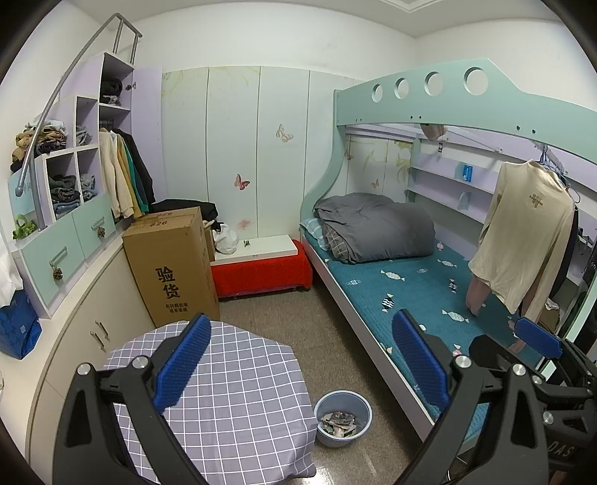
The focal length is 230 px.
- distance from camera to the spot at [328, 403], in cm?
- I'd say 87.0 centimeters.
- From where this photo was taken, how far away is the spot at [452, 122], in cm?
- The depth is 66.8 centimeters.
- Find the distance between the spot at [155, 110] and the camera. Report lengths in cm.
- 121.5 centimeters, roughly.
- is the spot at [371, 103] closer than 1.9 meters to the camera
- Yes
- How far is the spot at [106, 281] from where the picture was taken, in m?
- Maybe 0.809 meters.
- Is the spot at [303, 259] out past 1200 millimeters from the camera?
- Yes
